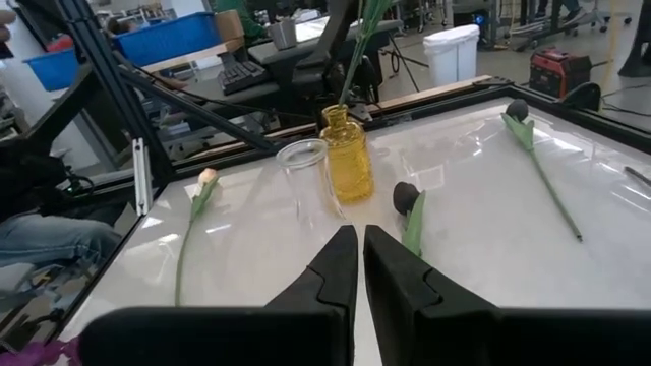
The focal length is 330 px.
the dark-bud flower seen at column 408, row 198 forward offset from the fingertips along the gripper's axis (metres)	0.26
lateral move to align with the dark-bud flower seen at column 408, row 198 (metres; positive means left)	-0.08
